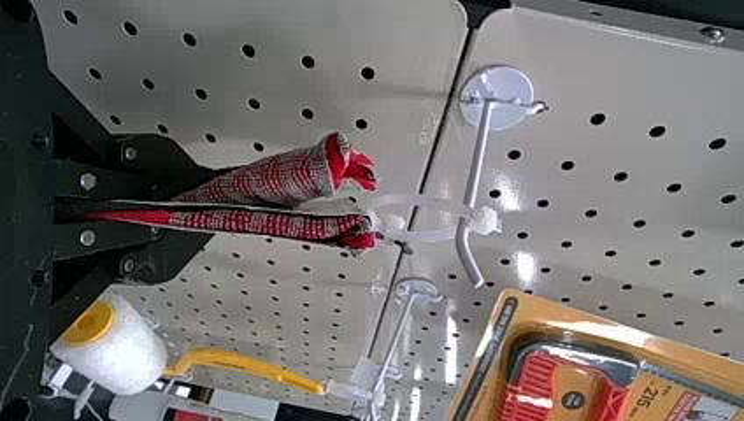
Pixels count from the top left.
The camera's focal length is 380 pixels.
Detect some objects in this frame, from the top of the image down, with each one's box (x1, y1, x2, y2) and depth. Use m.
- white metal pegboard hook: [454, 65, 547, 288], 0.177 m
- white metal pegboard hook: [363, 277, 444, 421], 0.303 m
- orange packaged red tool: [449, 289, 744, 421], 0.225 m
- yellow handled paint roller: [163, 347, 325, 395], 0.250 m

